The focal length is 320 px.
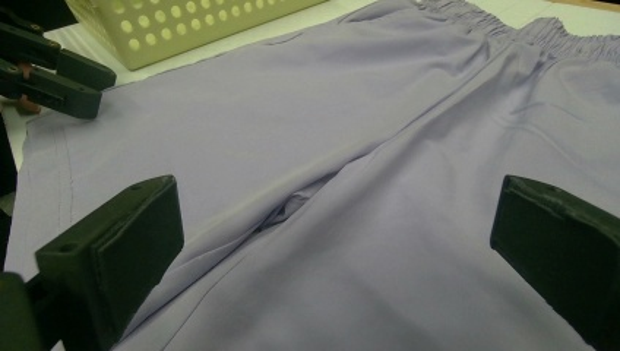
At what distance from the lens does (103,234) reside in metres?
0.060

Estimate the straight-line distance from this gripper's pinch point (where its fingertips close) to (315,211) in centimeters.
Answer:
4.9

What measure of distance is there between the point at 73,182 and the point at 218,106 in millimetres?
104

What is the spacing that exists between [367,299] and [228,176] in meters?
0.102

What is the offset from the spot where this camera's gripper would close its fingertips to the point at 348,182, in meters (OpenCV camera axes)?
(0.012, -0.003, 0.054)

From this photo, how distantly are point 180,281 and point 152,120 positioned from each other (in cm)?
13.6

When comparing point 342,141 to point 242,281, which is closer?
point 242,281

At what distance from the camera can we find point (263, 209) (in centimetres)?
16.0

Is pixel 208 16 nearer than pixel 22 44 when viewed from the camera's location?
No

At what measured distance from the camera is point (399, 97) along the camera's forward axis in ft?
0.758

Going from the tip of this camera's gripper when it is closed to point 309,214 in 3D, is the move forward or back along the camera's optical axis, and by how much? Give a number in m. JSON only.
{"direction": "forward", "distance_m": 0.046}

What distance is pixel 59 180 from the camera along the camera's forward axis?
189 mm

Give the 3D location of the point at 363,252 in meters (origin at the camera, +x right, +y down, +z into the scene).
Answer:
(0.024, 0.035, 0.143)

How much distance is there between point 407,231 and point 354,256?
0.094 feet

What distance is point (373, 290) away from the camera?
13.0cm

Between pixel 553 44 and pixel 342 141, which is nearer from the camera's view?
pixel 342 141

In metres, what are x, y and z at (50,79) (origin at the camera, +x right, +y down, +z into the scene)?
(-0.167, -0.062, 0.203)

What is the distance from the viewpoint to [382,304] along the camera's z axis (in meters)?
0.126

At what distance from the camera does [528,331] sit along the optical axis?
0.116 m

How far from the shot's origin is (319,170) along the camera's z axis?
0.560 ft

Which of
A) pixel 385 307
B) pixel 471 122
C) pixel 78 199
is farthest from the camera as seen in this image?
pixel 471 122

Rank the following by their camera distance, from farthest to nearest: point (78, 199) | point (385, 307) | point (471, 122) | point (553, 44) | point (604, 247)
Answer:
point (553, 44)
point (471, 122)
point (78, 199)
point (385, 307)
point (604, 247)

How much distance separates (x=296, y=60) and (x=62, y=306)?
0.260m

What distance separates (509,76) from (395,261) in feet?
0.633

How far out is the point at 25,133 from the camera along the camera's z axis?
22.5 centimetres

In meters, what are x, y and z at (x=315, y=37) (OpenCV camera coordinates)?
(0.006, -0.138, 0.316)

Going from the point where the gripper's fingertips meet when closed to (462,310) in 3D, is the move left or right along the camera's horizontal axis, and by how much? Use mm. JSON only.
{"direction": "right", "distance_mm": 51}
